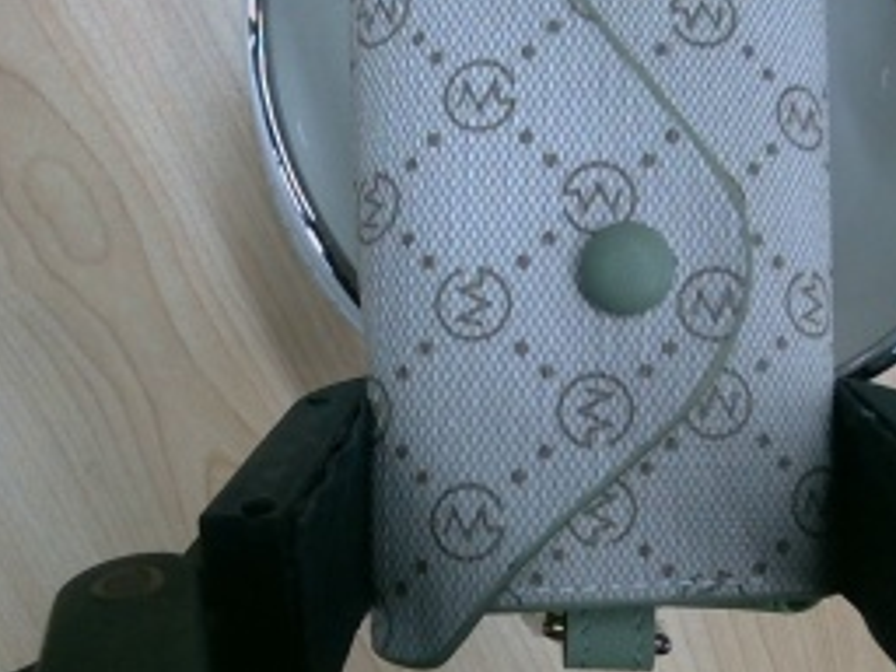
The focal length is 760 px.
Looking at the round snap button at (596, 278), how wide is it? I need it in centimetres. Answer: Probably around 1.0 cm.
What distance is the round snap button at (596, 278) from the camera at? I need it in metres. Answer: 0.080 m from the camera.
